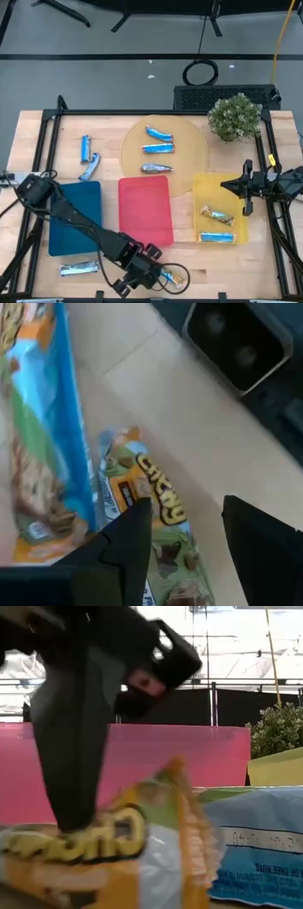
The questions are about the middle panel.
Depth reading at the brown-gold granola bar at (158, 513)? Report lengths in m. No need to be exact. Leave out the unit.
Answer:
0.12
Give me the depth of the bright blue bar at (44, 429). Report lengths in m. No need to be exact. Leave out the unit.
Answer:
0.11
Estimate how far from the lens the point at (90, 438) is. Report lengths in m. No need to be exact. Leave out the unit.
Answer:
0.14
